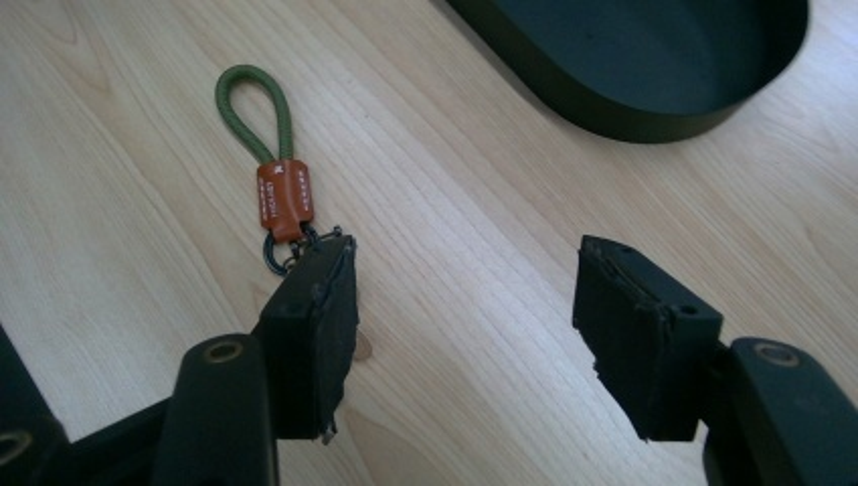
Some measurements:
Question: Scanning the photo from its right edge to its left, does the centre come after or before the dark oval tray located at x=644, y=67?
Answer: after

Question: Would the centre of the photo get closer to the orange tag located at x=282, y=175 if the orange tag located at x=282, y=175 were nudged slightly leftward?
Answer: no

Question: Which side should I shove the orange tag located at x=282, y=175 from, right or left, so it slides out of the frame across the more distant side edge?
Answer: left

